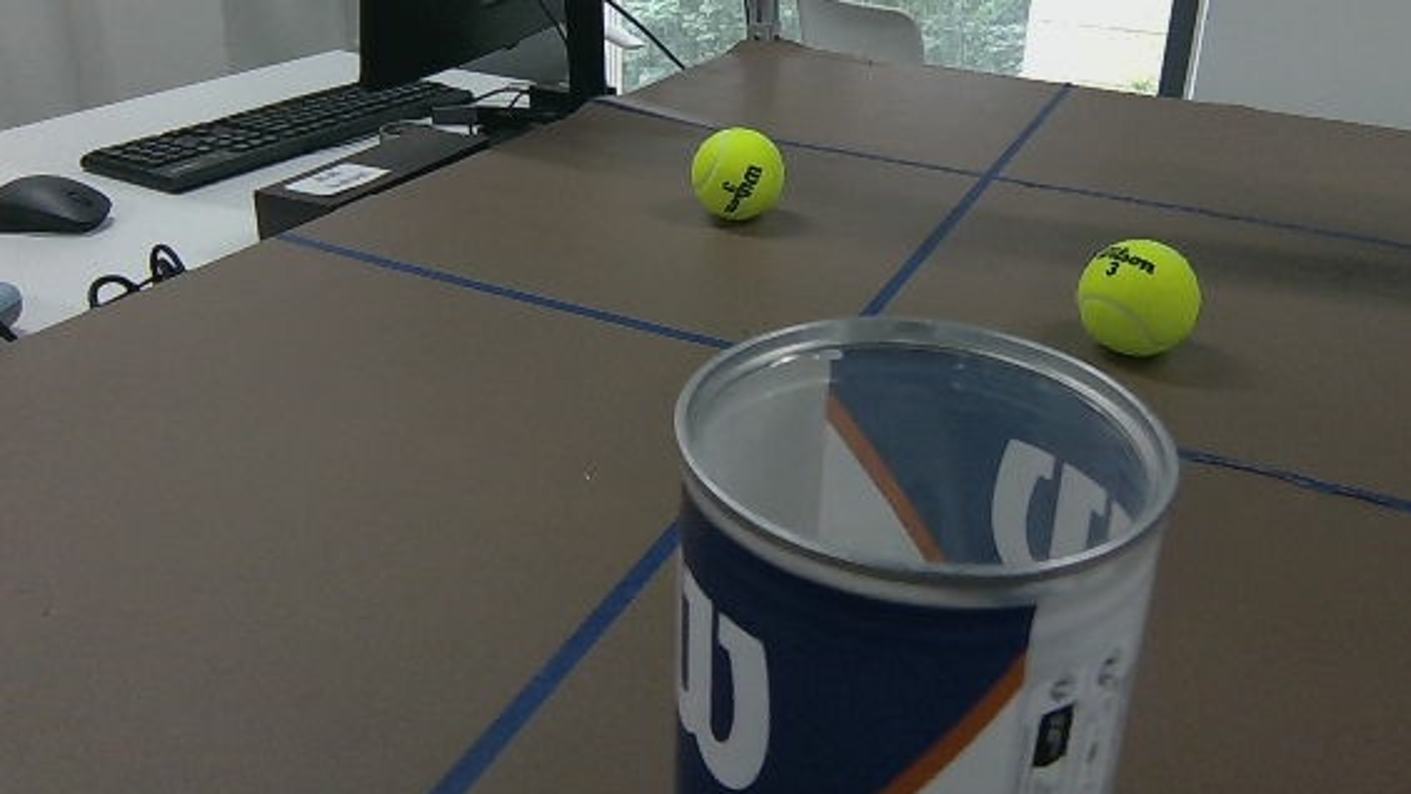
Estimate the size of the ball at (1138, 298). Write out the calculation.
Physical size ≈ 6.8 cm
Edges: (1077, 298), (1199, 298)
Apparent size = 1199 - 1077 = 122 px
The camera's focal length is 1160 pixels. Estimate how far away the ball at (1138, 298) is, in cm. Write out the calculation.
Distance from the camera = focal length · physical size / apparent size = 1160 · 6.8 / 122 = 64.7 cm
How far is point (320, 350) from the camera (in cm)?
63.4
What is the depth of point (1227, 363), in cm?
68.7
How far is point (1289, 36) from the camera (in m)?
2.309
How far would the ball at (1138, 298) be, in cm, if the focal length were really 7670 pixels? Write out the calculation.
Distance from the camera = focal length · physical size / apparent size = 7670 · 6.8 / 122 = 427.5 cm
